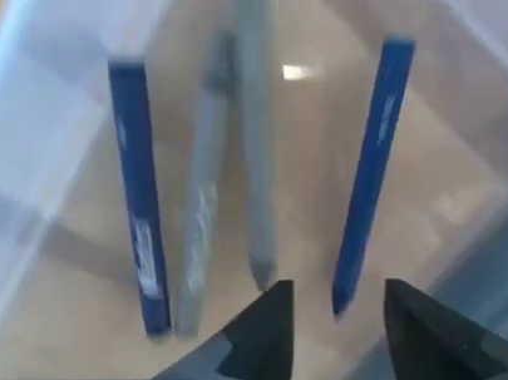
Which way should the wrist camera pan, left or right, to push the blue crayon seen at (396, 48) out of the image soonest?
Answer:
left
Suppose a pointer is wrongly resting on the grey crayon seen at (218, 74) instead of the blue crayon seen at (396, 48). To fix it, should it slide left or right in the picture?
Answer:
right
